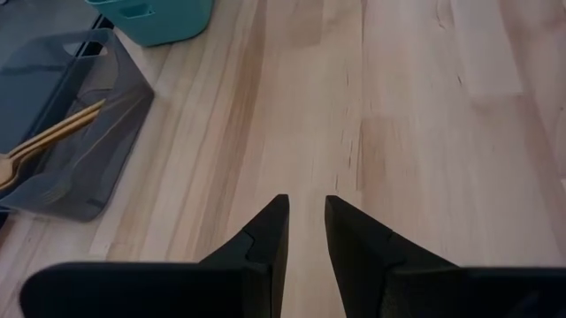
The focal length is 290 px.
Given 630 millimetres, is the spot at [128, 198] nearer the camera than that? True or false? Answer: true
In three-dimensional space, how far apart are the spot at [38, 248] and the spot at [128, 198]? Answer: 105 millimetres
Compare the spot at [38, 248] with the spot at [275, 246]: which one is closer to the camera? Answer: the spot at [275, 246]
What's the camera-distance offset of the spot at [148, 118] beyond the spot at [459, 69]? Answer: 71 millimetres
